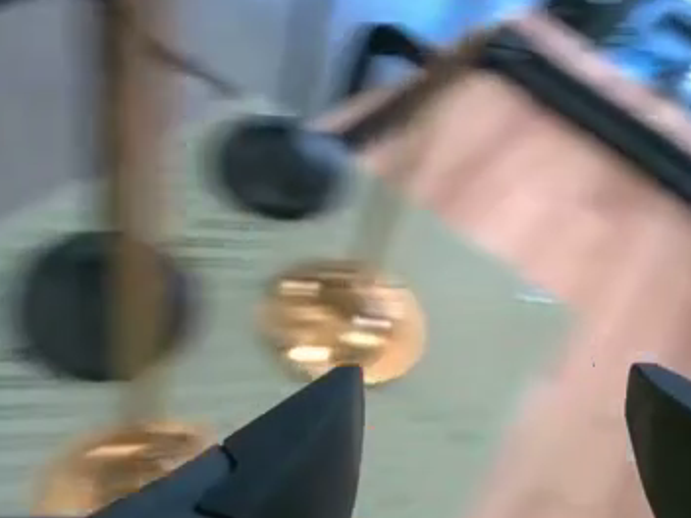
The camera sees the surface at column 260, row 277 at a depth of twelve inches.
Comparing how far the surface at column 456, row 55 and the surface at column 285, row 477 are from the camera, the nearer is the surface at column 285, row 477.
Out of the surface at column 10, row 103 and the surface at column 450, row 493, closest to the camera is the surface at column 450, row 493.
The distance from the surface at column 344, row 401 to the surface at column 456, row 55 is twenty-six inches.
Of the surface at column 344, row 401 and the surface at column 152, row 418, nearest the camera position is the surface at column 344, row 401.
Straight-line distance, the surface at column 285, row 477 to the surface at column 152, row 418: eight inches.
